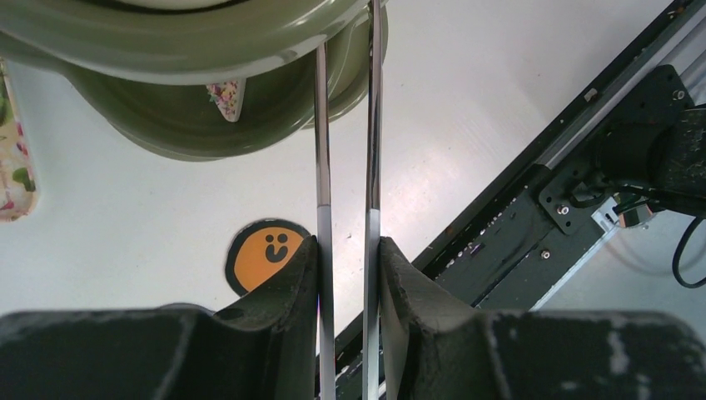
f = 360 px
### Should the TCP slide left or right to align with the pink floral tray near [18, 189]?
left

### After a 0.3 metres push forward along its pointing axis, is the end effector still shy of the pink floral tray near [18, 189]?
no

